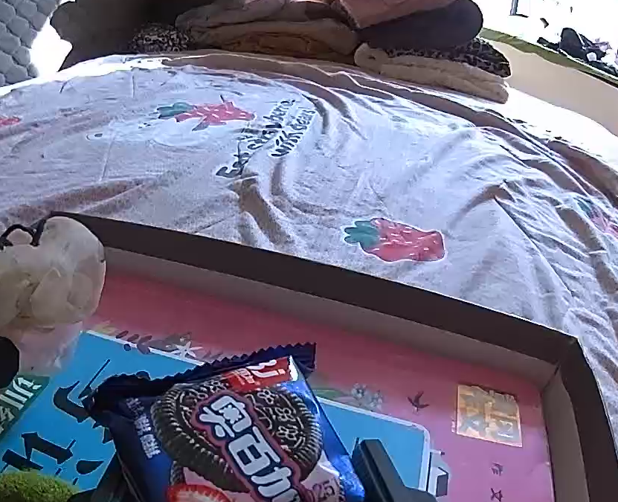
distance camera to the spot at (198, 149): 40.8 centimeters
estimated depth of the spot at (68, 290): 12.0 centimeters
larger camera distance the spot at (111, 58) or the spot at (579, 13): the spot at (579, 13)
depth of the spot at (168, 318): 21.4 centimeters
distance from camera to the spot at (439, 497): 14.6 centimeters
the spot at (352, 147) camera range: 45.7 centimeters
